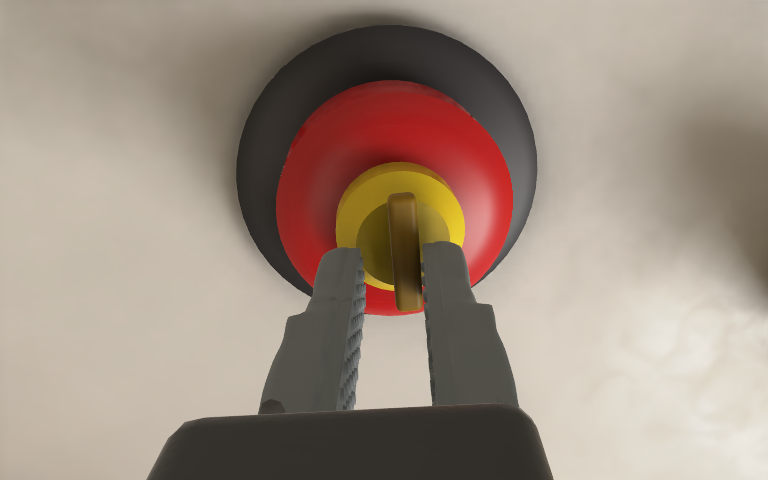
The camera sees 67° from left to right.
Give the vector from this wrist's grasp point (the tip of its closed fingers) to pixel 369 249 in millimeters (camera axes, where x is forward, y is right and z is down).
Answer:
(5, -7, -6)

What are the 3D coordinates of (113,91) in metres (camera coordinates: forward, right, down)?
(0.215, -0.099, -0.055)

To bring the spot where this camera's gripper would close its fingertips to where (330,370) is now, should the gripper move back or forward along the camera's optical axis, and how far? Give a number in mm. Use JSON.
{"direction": "back", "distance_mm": 57}

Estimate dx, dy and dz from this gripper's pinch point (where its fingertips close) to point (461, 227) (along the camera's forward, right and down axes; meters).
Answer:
(0.011, 0.021, -0.013)

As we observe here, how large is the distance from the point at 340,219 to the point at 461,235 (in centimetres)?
3.8

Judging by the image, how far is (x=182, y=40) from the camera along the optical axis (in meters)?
0.210

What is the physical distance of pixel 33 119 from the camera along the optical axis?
217 mm

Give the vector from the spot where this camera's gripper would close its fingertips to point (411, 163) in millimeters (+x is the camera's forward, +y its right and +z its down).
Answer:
(13, 6, -33)

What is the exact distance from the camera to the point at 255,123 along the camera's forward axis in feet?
0.693

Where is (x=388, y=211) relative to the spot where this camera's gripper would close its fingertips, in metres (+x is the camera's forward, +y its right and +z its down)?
(-0.008, -0.001, -0.017)

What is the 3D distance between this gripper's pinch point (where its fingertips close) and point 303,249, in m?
0.039

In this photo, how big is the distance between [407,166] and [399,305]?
0.042 meters

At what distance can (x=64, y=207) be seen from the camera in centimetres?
23.1

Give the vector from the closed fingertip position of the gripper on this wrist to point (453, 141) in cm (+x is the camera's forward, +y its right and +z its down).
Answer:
(1.4, 1.9, -4.0)

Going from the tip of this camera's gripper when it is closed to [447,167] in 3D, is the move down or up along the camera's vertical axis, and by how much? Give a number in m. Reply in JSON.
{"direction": "up", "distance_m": 0.032}

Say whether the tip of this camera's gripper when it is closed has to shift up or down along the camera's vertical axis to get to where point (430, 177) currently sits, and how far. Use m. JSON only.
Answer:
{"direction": "up", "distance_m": 0.028}

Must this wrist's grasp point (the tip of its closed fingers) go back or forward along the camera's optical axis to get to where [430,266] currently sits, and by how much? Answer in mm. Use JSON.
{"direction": "back", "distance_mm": 19}

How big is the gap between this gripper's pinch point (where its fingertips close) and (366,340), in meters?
0.103

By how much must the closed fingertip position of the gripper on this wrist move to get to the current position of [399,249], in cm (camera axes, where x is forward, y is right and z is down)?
(-0.5, 0.2, -0.6)

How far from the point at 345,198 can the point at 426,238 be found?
2.8 centimetres
